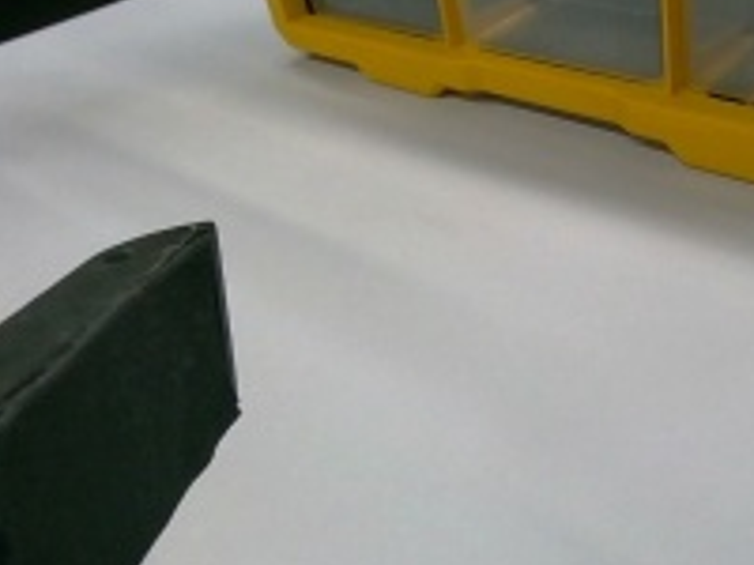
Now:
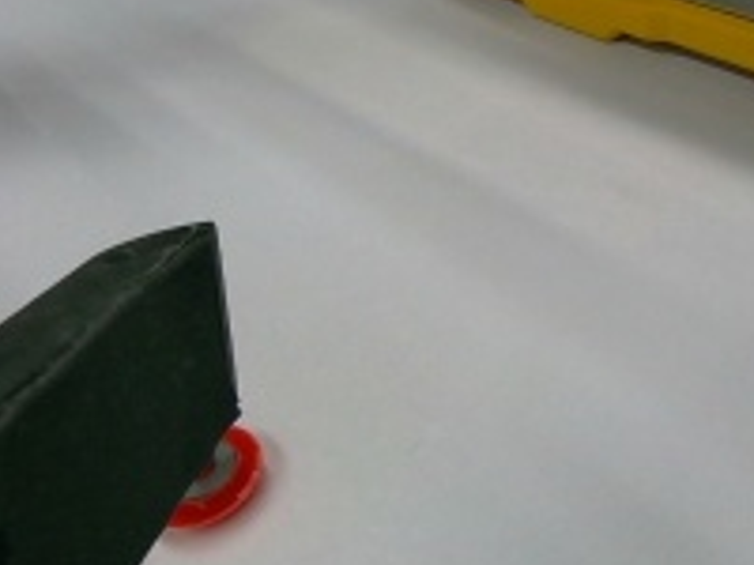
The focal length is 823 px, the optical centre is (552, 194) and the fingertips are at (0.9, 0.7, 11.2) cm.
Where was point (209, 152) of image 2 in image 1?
[56, 228]
